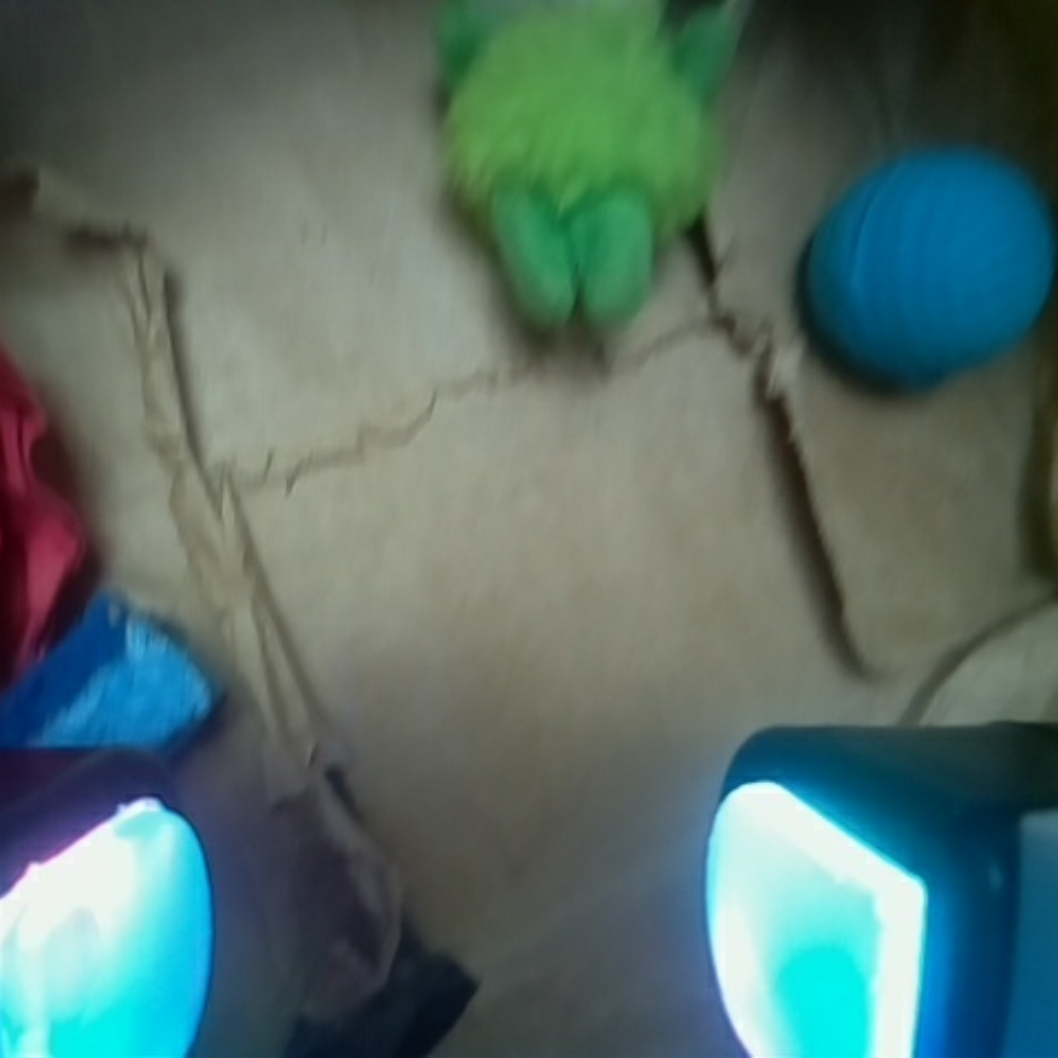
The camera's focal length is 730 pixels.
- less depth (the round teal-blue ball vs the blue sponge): blue sponge
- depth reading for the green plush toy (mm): 108
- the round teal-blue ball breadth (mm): 45
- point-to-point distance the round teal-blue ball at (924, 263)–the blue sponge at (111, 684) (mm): 145
